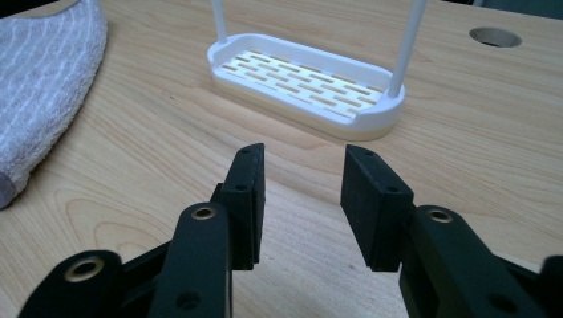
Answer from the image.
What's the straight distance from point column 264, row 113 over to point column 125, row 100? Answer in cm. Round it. 12 cm
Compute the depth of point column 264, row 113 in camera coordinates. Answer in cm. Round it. 23 cm
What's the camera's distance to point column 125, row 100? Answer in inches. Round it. 10 in
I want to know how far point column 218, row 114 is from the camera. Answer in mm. 228 mm
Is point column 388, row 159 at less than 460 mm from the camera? yes
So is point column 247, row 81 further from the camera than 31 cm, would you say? no
